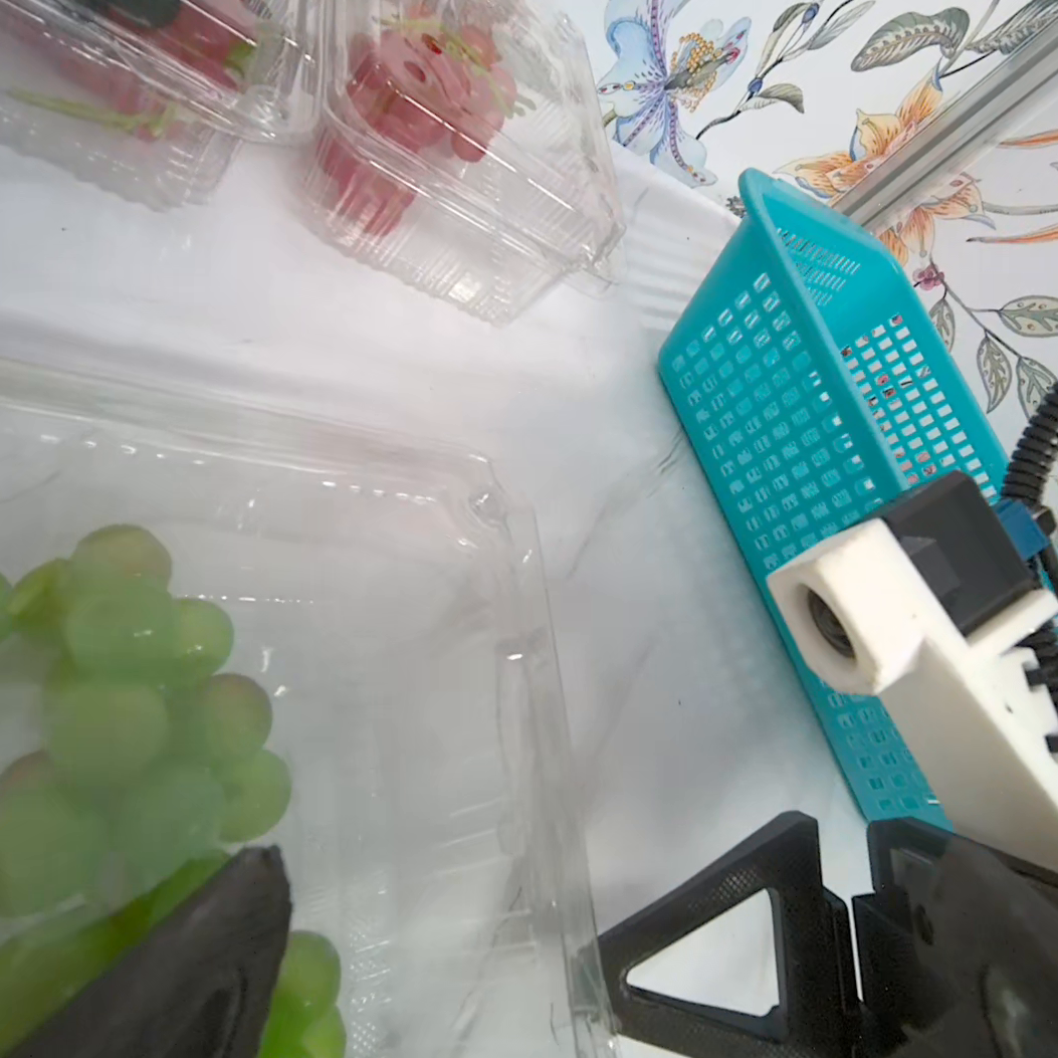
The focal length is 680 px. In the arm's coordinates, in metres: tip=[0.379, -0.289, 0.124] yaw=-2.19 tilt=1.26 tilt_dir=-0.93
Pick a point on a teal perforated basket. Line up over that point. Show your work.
Teal perforated basket: pixel (820, 394)
Where the gripper would land: (327, 954)
Offset right in the picture ≈ 0.145 m
Offset up in the picture ≈ 0.214 m
Picture right, in the arm's axes = (cos(yaw), sin(yaw)) = (cos(-2.19), sin(-2.19)) = (-0.580, -0.814)
Picture up, in the arm's axes = (-sin(yaw), cos(yaw)) = (0.814, -0.580)
Move = offset right * picture right + offset up * picture up = 0.145 * (-0.580, -0.814) + 0.214 * (0.814, -0.580) = (0.090, -0.242) m
Goal = tip + move = (0.379, -0.289) + (0.090, -0.242) = (0.469, -0.531) m
Distance to move = sqrt(0.090^2 + (-0.242)^2) = 0.258 m
Lined up to begin with (within 0.02 m)? 0.258 >= 0.02, so no
